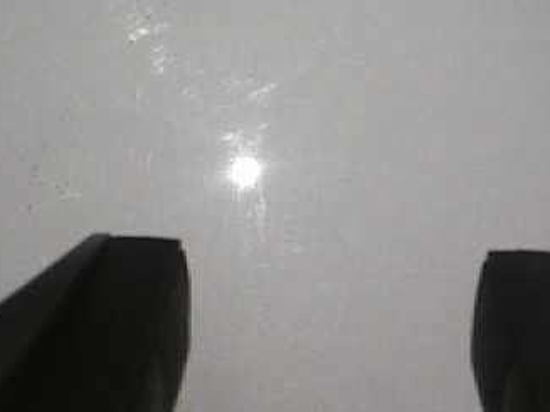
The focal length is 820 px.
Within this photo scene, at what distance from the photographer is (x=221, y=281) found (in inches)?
14.21

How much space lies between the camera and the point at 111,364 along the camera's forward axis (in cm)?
9.3

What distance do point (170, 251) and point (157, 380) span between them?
0.76 inches

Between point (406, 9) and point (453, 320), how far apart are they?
0.542 ft

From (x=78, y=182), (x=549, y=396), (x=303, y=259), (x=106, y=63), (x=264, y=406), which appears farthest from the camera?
(x=106, y=63)

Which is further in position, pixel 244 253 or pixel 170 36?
pixel 170 36

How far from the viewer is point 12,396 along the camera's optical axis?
3.29 inches

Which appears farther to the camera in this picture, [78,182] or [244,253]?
[78,182]

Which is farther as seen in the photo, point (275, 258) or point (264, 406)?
point (275, 258)

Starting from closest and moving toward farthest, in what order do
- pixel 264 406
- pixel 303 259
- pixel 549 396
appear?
1. pixel 549 396
2. pixel 264 406
3. pixel 303 259

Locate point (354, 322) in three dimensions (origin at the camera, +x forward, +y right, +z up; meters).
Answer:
(0.345, 0.033, -0.047)

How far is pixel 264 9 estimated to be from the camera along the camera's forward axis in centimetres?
42.6

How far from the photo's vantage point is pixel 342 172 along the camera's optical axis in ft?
1.23

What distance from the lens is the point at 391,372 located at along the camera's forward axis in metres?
0.33

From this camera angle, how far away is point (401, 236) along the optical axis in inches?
14.10

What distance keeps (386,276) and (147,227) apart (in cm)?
10.9

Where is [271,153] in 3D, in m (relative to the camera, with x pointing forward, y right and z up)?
(0.386, -0.002, 0.024)

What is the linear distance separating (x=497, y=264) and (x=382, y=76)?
0.30 m

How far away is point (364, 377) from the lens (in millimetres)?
334

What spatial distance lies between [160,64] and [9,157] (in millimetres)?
84

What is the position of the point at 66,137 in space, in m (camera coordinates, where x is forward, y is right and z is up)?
(0.407, -0.100, 0.034)

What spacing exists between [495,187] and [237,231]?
11.6 cm

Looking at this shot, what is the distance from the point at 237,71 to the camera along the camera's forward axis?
410 mm
